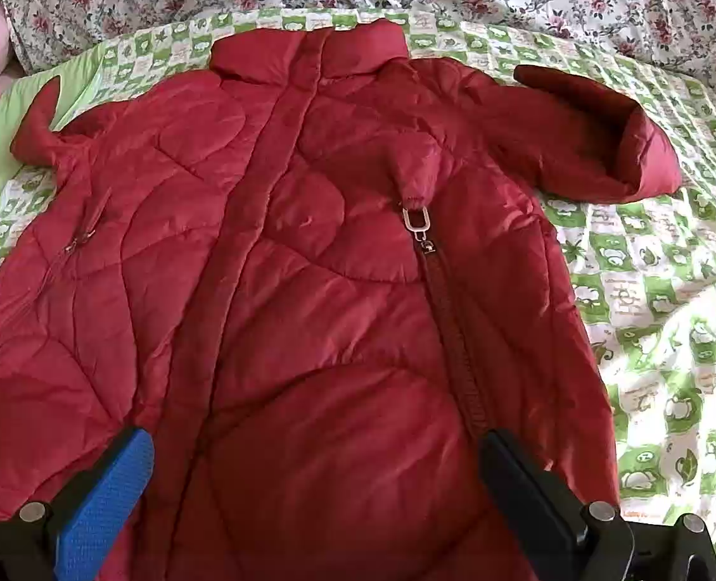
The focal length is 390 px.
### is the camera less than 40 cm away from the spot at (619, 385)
yep

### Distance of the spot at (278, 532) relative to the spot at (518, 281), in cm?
17.4 cm

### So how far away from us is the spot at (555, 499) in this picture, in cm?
7.0 cm

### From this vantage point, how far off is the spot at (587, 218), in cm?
28.5 cm

